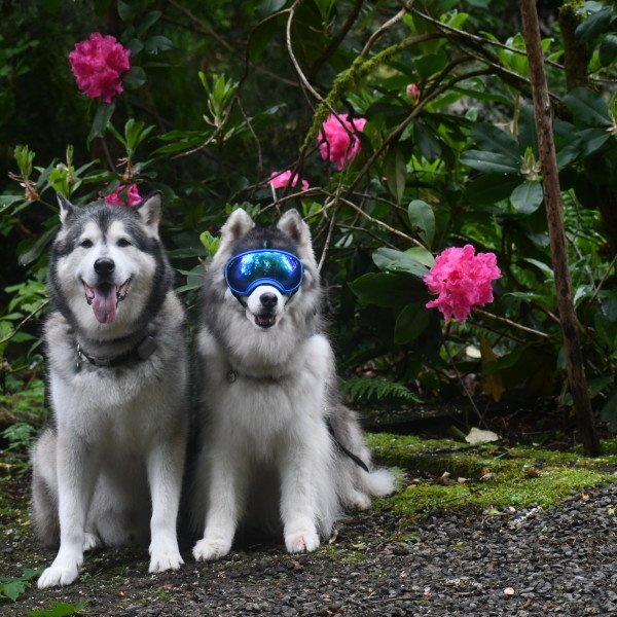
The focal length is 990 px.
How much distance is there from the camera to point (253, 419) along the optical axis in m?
4.21

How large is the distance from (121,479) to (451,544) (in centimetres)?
148

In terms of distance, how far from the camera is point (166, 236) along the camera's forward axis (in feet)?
20.4

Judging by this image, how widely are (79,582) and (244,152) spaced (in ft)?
16.0

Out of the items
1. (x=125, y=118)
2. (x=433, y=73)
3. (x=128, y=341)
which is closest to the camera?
(x=128, y=341)

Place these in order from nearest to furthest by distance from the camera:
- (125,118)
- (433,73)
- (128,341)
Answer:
(128,341), (433,73), (125,118)

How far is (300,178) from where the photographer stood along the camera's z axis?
19.2 ft

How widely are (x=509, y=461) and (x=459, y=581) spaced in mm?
1630

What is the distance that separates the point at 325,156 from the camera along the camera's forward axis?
5.91 meters

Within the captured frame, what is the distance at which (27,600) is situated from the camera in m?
3.87

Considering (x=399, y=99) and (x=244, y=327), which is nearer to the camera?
(x=244, y=327)

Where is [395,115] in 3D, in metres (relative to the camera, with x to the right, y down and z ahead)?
(0.50, -1.11, 5.72)

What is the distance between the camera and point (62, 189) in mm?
5125

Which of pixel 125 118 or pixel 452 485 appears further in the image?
pixel 125 118

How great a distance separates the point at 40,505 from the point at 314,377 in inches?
56.6

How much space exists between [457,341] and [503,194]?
1.75m

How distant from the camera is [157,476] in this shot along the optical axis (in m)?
4.18

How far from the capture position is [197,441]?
14.7 feet

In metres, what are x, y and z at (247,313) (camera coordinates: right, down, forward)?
(-0.25, 0.02, 4.11)

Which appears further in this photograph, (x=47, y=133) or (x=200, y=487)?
(x=47, y=133)

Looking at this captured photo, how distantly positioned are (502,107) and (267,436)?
6.29 metres

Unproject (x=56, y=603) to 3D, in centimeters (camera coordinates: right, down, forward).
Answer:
(-88, 103, 346)

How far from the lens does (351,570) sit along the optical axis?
3830 mm
